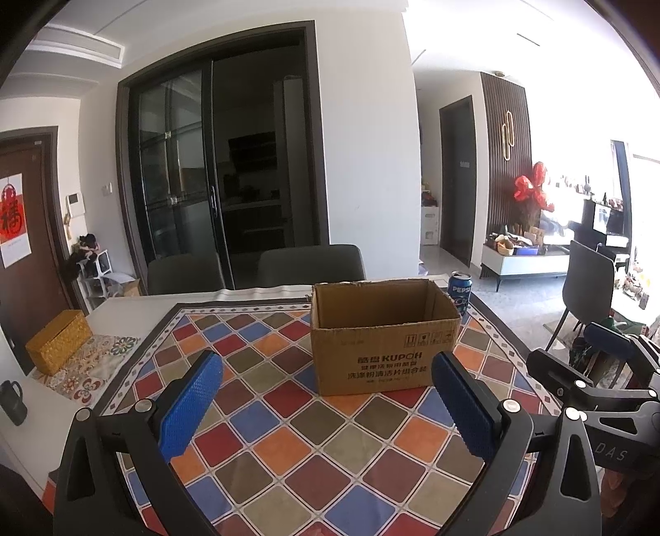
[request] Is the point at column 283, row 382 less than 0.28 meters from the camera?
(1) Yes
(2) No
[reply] (2) No
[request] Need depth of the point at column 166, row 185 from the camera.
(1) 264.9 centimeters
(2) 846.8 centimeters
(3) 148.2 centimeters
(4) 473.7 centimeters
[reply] (3) 148.2 centimeters
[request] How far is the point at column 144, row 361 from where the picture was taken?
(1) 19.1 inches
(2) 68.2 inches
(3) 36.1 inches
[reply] (1) 19.1 inches
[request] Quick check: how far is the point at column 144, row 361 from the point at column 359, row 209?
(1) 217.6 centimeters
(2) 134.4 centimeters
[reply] (2) 134.4 centimeters
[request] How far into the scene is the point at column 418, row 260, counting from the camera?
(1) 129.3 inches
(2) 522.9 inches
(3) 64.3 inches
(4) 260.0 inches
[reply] (3) 64.3 inches
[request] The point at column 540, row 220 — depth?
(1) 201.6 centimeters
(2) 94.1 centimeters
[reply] (1) 201.6 centimeters
